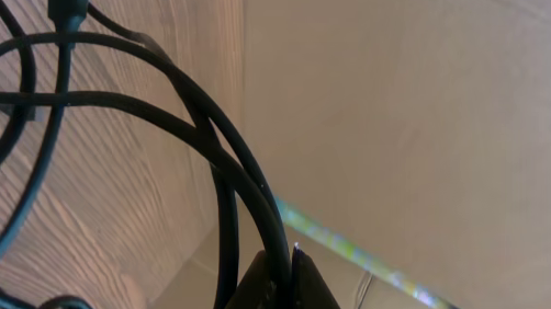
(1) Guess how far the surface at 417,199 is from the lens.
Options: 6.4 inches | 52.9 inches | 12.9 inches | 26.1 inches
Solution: 26.1 inches
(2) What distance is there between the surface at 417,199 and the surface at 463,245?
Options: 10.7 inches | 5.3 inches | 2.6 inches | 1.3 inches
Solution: 5.3 inches
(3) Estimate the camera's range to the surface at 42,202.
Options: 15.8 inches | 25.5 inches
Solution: 15.8 inches
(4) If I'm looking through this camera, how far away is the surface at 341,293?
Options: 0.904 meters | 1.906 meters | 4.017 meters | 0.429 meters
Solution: 0.904 meters
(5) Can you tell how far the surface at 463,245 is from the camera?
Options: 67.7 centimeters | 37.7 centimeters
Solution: 67.7 centimeters
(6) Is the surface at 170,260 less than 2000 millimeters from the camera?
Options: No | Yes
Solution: Yes
